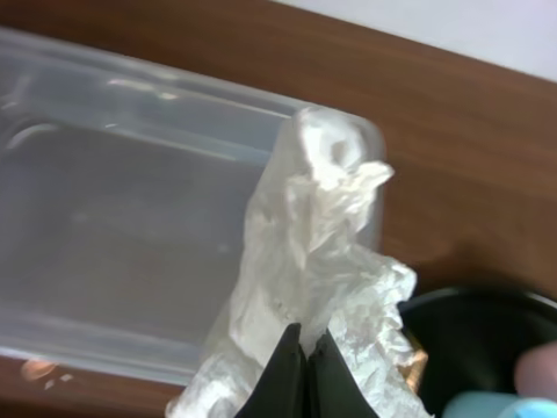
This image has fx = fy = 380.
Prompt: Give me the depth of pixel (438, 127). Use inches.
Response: About 15.2 in from the camera.

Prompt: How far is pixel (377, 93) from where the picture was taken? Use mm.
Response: The depth is 394 mm.

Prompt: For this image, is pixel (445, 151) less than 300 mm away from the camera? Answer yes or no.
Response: no

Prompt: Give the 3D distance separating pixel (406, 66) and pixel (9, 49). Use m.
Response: Best guess: 0.355 m.

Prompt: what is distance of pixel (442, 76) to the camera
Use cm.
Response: It's roughly 40.6 cm from the lens.

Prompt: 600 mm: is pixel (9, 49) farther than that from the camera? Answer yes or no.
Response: no

